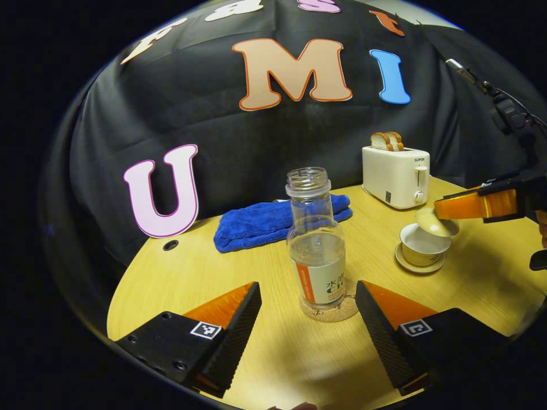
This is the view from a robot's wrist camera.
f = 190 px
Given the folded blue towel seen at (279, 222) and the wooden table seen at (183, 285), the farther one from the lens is the folded blue towel.
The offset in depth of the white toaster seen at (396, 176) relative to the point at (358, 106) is -11 cm.
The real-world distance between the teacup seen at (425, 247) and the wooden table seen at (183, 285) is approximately 42 cm.
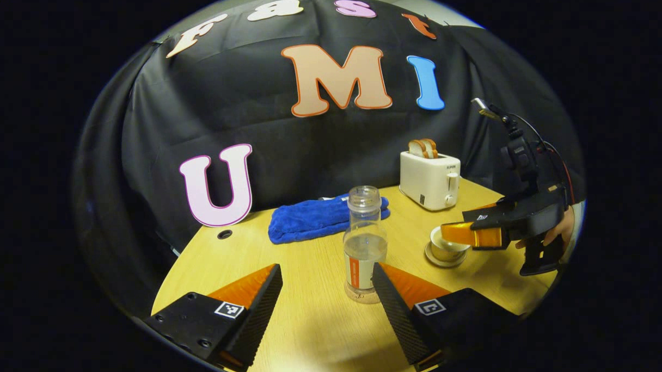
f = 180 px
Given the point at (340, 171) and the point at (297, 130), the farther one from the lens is the point at (340, 171).
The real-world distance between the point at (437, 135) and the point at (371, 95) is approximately 35 cm.
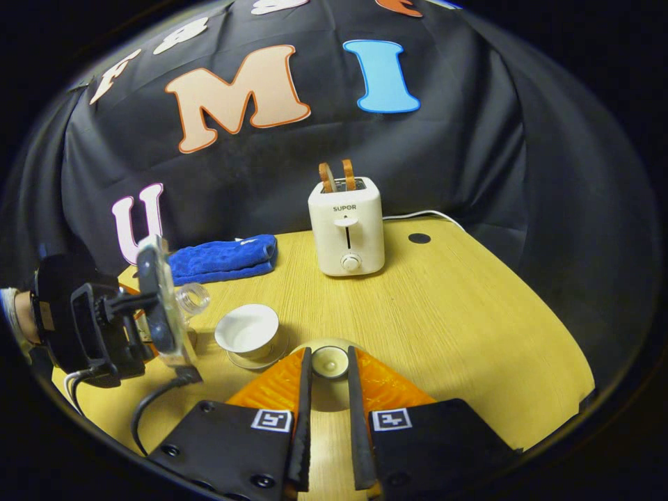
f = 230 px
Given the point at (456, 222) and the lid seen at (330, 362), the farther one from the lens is the point at (456, 222).
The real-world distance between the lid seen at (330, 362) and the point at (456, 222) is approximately 61 cm.
